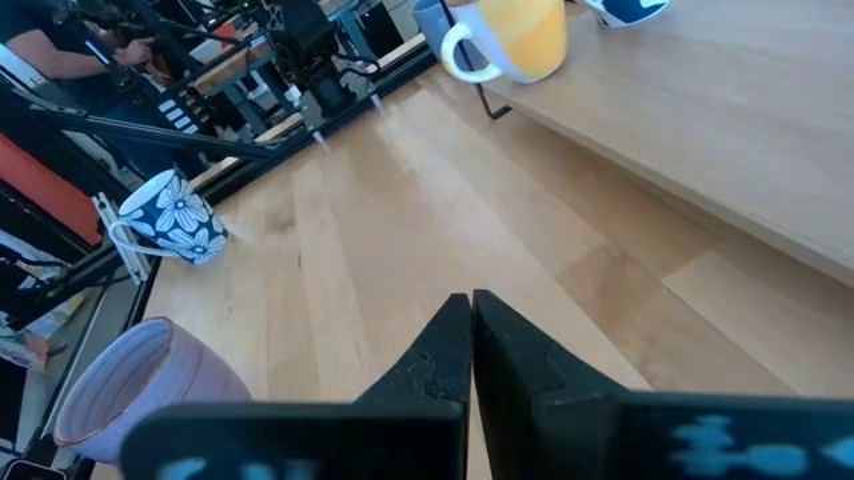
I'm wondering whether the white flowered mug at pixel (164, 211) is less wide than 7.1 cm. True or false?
False.
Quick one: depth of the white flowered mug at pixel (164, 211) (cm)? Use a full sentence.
From the viewpoint of this photo, the white flowered mug at pixel (164, 211) is 51.2 cm away.
